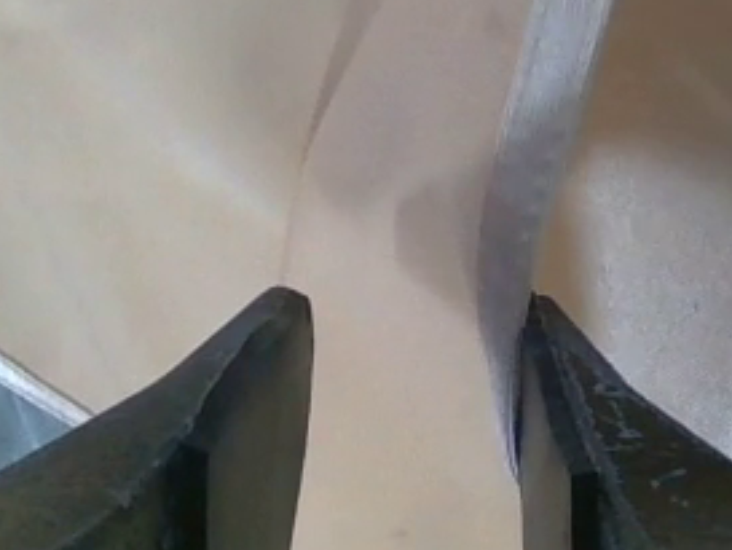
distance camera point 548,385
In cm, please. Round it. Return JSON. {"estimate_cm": 11}
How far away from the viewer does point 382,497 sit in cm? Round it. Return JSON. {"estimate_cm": 22}
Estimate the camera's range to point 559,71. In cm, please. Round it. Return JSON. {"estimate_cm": 15}
